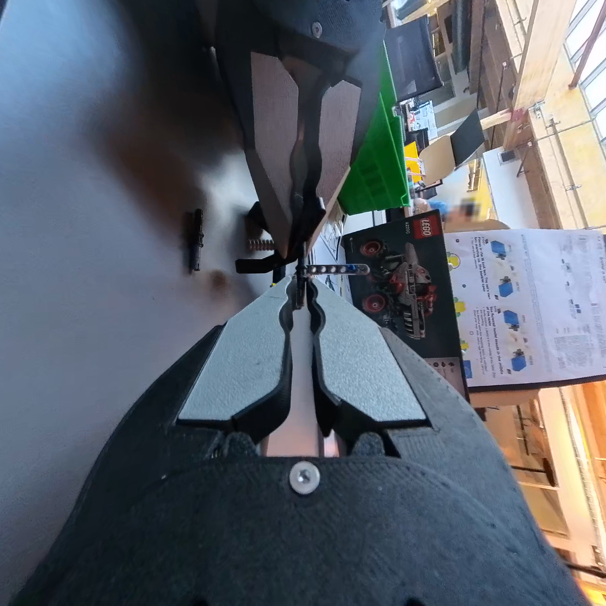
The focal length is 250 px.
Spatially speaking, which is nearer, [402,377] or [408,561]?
[408,561]

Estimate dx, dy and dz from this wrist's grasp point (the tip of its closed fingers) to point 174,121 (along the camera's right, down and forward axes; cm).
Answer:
(-8.1, -10.1, 0.9)

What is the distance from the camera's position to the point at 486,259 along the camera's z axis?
1.559 ft

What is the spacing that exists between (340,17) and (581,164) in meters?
7.65

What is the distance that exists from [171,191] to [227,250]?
4.9cm

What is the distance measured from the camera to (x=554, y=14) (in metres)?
3.96

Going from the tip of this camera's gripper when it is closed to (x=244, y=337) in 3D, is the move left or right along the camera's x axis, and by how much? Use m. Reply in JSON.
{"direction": "left", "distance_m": 0.021}

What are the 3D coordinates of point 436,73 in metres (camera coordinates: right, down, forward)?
(0.680, -1.169, 1.293)

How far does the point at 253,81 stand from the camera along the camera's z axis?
0.12 metres

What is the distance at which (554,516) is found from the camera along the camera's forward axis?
4640 mm

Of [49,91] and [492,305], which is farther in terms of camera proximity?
[492,305]

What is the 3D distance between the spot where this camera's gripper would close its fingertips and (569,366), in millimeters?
582

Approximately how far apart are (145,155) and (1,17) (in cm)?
5.9

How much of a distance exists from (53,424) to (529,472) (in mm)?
6981

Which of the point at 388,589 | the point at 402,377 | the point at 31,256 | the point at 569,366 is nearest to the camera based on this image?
the point at 388,589

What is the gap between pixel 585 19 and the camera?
4.54 meters

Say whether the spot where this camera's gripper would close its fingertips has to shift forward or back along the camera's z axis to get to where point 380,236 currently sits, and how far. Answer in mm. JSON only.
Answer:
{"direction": "forward", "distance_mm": 233}

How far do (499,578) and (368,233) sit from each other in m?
0.40

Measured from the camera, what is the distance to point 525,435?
15.867 feet

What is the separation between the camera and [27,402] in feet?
0.30

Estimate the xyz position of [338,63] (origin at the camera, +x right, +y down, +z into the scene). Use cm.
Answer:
(1.9, -13.1, 13.9)

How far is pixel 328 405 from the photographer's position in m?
0.07

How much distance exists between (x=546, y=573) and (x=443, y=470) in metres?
0.02

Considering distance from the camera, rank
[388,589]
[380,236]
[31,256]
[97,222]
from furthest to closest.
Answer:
[380,236]
[97,222]
[31,256]
[388,589]

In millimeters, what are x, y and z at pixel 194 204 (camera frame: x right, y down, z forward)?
(-71, -64, 167)

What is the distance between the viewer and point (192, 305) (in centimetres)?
15.4
